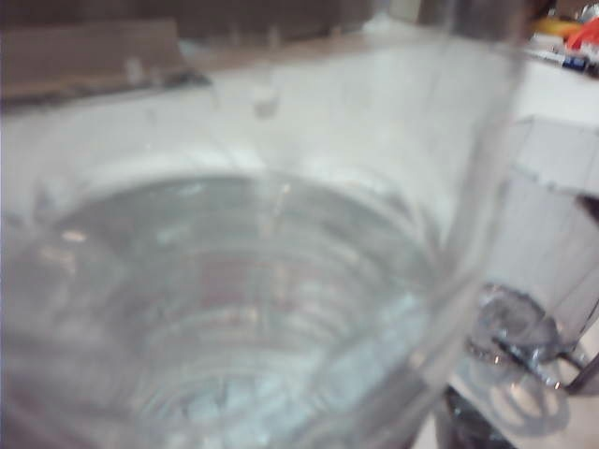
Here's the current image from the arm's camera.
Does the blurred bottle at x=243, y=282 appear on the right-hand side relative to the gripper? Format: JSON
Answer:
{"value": false}
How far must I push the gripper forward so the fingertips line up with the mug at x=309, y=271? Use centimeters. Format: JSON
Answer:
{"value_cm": 15.5}
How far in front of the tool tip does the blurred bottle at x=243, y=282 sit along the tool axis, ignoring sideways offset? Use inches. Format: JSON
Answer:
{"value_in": 5.6}
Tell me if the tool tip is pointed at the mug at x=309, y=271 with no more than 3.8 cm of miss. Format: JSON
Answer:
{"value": false}
